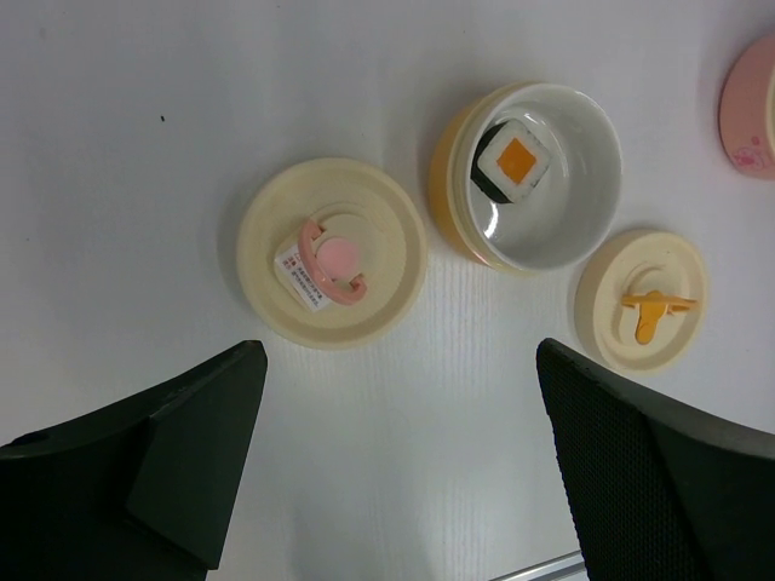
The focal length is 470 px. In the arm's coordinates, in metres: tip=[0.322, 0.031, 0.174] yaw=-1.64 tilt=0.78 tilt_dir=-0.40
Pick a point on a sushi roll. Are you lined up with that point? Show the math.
Sushi roll: at (510, 164)
Spot straight below the gripper: (333, 297)
Error right in the picture ≈ 0.111 m
Error up in the picture ≈ 0.075 m
Picture right, in the arm's axes = (cos(yaw), sin(yaw)) = (cos(-1.64), sin(-1.64)) = (-0.069, -0.998)
Picture up, in the arm's axes = (-sin(yaw), cos(yaw)) = (0.998, -0.069)
Move = error right × picture right + error up × picture up = 0.111 × (-0.069, -0.998) + 0.075 × (0.998, -0.069) = (0.067, -0.116) m
Goal = tip + move = (0.322, 0.031) + (0.067, -0.116) = (0.389, -0.085) m
Length of the move = √(0.067² + (-0.116)²) = 0.134 m
Lined up (within 0.02 m)? 0.134 ≥ 0.02, so no
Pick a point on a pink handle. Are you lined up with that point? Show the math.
Pink handle: at (310, 230)
Spot straight below the gripper: (333, 297)
Error right in the picture ≈ -0.009 m
Error up in the picture ≈ 0.036 m
Picture right, in the arm's axes = (cos(yaw), sin(yaw)) = (cos(-1.64), sin(-1.64)) = (-0.069, -0.998)
Picture up, in the arm's axes = (-sin(yaw), cos(yaw)) = (0.998, -0.069)
Move = error right × picture right + error up × picture up = -0.009 × (-0.069, -0.998) + 0.036 × (0.998, -0.069) = (0.037, 0.006) m
Goal = tip + move = (0.322, 0.031) + (0.037, 0.006) = (0.359, 0.037) m
Length of the move = √(0.037² + 0.006²) = 0.037 m
Lined up (within 0.02 m)? 0.037 ≥ 0.02, so no
